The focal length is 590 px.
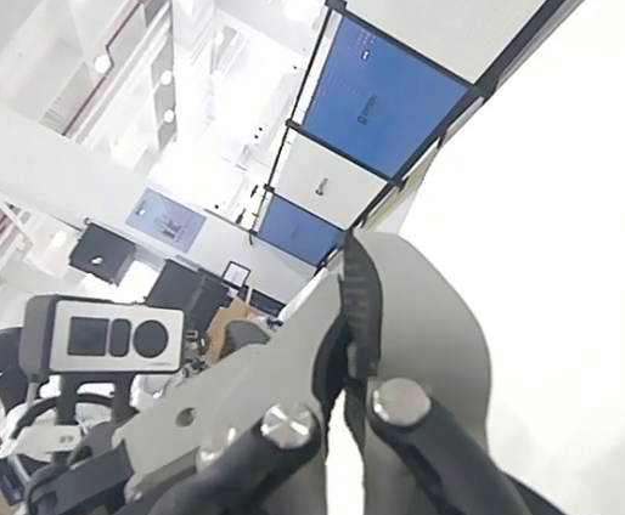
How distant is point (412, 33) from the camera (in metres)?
3.087

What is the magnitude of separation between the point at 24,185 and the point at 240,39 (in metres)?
3.833

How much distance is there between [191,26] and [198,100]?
99.4 cm

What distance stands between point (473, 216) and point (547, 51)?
0.192m

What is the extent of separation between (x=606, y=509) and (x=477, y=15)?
3062mm

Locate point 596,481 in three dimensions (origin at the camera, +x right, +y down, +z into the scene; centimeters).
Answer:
(11.2, 8.6, 19.9)

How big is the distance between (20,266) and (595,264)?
339.57 inches

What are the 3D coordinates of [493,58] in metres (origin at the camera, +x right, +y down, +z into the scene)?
(1.054, -1.119, 3.033)

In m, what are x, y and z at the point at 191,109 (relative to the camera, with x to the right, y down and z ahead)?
(-1.575, -2.085, 7.926)

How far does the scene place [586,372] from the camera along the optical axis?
237 millimetres

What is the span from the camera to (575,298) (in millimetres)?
276

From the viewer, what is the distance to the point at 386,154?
4.221m

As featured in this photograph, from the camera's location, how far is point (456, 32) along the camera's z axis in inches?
116.55

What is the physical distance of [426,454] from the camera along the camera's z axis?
81 millimetres

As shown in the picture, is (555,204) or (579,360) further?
(555,204)

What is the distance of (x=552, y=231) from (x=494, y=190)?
155 mm

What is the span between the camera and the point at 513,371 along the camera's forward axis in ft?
0.982

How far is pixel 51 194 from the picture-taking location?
18.699 ft

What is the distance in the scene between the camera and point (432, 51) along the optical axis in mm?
3155
